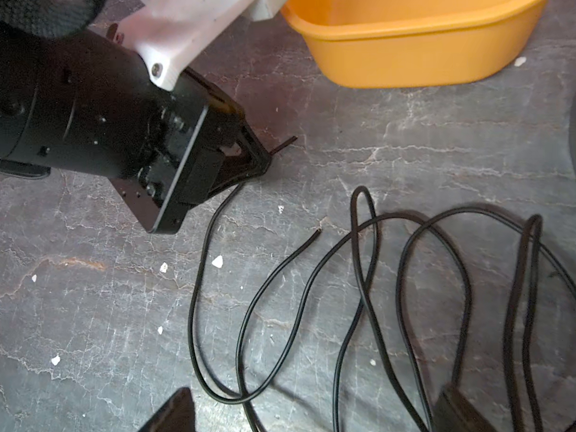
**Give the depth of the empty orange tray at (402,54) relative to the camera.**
18.5 cm

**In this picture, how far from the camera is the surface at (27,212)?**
34.1 cm

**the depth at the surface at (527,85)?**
19.5 cm

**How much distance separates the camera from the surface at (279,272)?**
22.2 cm

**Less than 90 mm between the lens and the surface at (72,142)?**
Nope

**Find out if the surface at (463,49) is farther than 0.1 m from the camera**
Yep

